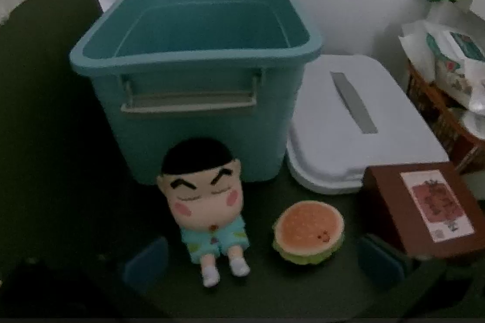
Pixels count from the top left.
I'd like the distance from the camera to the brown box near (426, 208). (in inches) ~10.0 in
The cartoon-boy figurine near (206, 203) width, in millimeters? ~53 mm
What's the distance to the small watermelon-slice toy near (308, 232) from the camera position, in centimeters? ~24.8 cm
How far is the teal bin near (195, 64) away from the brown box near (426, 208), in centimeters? ~22.1 cm
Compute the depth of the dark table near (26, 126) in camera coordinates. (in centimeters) ~21.0 cm
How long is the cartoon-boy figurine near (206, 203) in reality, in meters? ~0.115 m
